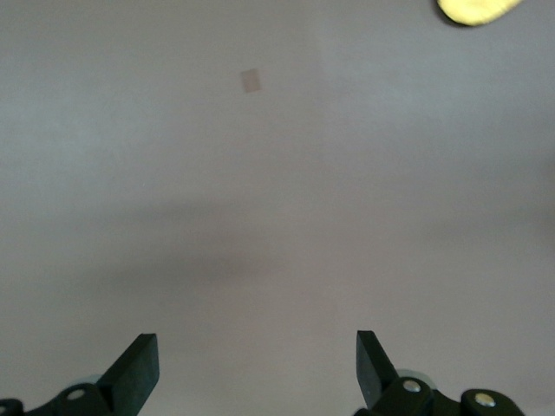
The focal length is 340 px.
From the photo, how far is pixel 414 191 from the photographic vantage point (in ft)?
1.638

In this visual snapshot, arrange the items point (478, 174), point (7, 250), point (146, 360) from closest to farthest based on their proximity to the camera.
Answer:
point (146, 360), point (478, 174), point (7, 250)

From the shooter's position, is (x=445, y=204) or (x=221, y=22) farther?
(x=445, y=204)

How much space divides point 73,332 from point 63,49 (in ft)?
1.460

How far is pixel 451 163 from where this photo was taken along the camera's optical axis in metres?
0.490

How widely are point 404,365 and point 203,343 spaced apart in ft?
1.114

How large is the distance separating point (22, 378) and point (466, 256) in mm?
775

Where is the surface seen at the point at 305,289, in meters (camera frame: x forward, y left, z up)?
(0.536, -0.041, -0.123)

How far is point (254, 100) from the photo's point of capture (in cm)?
47.8

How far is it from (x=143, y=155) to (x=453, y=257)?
0.497 m

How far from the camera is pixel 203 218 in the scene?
516 mm

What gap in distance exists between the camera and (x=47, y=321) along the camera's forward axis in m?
0.560

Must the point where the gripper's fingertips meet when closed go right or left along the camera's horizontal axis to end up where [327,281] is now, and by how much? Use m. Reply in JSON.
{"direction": "right", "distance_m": 0.085}

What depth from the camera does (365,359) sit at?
0.131 meters

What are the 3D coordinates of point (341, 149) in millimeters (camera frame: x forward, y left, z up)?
(489, -89, 91)

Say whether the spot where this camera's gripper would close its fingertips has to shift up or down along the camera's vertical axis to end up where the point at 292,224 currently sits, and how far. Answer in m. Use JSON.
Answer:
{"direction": "up", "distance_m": 0.042}

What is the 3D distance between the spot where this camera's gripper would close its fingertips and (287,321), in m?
0.402

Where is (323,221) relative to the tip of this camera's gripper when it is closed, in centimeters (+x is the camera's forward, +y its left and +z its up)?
(34.8, -7.7, 4.8)

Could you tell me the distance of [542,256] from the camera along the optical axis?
51.5 centimetres

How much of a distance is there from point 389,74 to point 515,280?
37.4cm

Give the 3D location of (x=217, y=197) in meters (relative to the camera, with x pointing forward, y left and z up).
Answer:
(0.508, 0.095, 0.022)

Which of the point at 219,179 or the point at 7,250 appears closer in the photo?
the point at 219,179

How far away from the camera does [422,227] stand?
510 mm

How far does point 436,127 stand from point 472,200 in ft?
0.404

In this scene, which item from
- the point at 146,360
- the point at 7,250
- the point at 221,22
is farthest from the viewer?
the point at 7,250

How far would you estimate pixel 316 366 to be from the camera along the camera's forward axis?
56.5 centimetres

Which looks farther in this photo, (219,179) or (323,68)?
(219,179)
